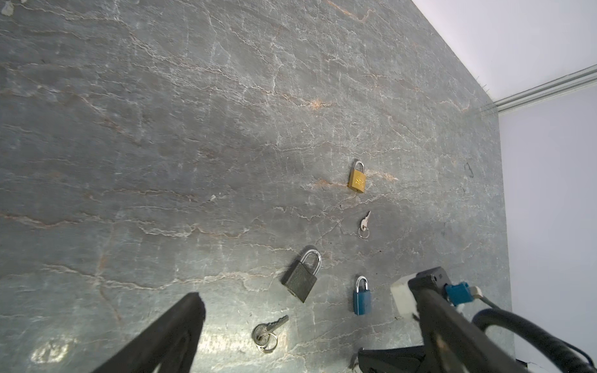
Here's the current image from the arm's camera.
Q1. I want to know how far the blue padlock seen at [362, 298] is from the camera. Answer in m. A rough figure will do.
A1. I'd estimate 0.28 m.

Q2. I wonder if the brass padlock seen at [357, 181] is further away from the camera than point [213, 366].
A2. Yes

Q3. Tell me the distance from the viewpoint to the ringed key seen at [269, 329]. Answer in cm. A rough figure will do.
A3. Looks like 22 cm.

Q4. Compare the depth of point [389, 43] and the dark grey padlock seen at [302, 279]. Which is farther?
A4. point [389, 43]

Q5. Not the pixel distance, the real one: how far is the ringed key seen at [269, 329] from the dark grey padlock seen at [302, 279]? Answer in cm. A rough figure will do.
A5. Somewhere around 5 cm.

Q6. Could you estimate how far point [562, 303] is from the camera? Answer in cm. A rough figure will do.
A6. Maybe 50 cm.

